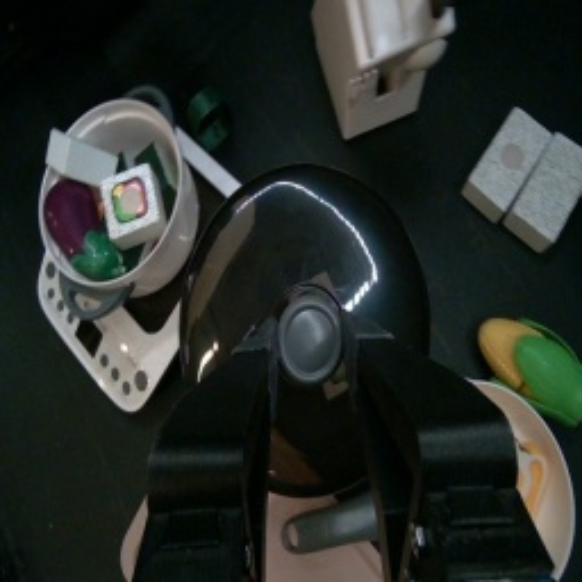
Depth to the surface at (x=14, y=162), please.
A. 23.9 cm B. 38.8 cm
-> B.
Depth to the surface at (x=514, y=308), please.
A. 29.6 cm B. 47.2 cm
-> A.
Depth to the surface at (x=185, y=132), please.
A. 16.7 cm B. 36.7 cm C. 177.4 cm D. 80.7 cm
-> B.
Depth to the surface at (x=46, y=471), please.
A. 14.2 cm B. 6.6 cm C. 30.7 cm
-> C.
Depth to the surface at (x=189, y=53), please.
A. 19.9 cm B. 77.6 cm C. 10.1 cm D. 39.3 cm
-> D.
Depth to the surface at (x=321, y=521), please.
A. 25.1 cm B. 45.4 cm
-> A.
